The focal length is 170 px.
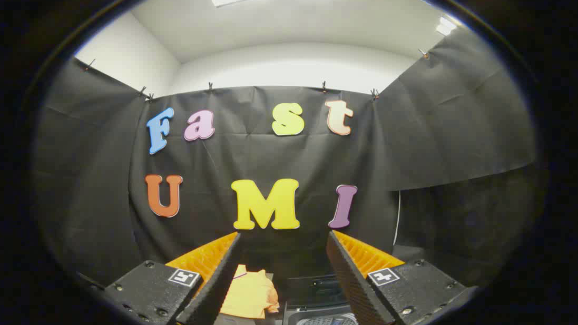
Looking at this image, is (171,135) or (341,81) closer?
(171,135)

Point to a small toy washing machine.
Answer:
[322,321]

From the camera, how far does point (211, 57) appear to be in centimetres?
153.5

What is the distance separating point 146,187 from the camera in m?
0.83

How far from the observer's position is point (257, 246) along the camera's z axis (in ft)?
2.70

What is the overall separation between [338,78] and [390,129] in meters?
0.85

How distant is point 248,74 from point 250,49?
55.5 cm

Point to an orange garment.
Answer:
(251, 295)

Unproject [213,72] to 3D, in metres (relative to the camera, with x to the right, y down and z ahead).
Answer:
(-0.819, -1.140, 1.474)

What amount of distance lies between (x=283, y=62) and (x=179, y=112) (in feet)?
3.72

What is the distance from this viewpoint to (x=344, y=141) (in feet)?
3.13

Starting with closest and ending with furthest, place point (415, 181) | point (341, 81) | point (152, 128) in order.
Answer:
point (415, 181) < point (152, 128) < point (341, 81)

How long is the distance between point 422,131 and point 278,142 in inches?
30.64

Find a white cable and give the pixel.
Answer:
(398, 218)

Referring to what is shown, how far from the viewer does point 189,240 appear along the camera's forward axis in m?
0.79

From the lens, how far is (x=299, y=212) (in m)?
0.88

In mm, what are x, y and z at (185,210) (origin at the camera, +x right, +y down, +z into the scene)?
(-619, 322, 835)

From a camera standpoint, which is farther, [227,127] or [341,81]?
[341,81]

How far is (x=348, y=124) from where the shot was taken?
97.5cm

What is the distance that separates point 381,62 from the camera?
138.6 centimetres
